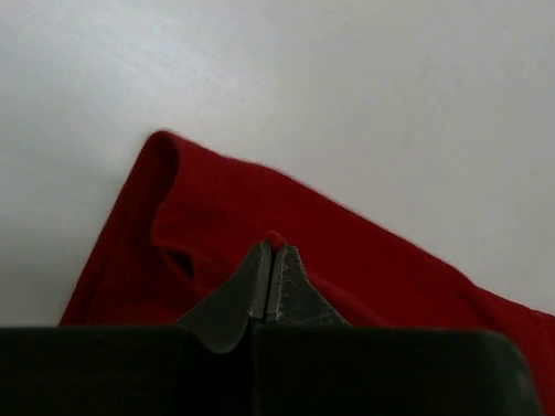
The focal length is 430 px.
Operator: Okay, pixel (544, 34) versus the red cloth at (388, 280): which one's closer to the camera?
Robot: the red cloth at (388, 280)
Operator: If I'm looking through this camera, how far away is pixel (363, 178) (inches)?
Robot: 10.9in
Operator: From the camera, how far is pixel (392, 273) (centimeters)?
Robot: 29.1cm
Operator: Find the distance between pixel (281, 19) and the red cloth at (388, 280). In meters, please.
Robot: 0.178m
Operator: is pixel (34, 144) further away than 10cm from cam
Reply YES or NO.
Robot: YES
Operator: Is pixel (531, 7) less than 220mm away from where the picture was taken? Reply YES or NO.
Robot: NO
